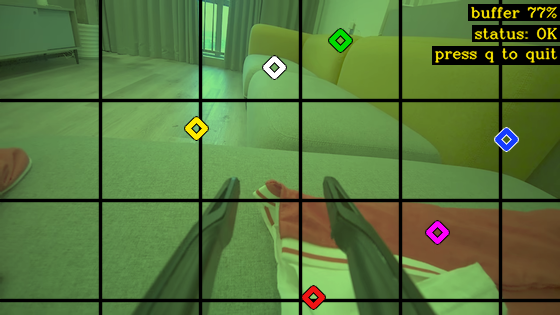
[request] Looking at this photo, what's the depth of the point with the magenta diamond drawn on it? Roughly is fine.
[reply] Roughly 19 centimeters from the viewpoint.
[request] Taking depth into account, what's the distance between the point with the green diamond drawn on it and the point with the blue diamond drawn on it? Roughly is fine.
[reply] About 129 centimeters apart.
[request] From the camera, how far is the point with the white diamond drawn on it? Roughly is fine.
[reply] The point with the white diamond drawn on it sits about 157 centimeters away.
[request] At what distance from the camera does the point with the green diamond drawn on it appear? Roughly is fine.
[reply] About 153 centimeters.
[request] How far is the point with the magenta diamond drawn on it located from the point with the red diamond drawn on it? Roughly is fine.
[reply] ~14 centimeters
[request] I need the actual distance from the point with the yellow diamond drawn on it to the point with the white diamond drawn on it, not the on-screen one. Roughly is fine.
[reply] I'd say 76 centimeters.
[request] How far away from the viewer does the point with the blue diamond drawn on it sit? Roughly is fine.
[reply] The camera is 57 centimeters from the point with the blue diamond drawn on it.
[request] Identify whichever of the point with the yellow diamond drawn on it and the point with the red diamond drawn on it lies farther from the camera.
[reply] The point with the yellow diamond drawn on it is further.
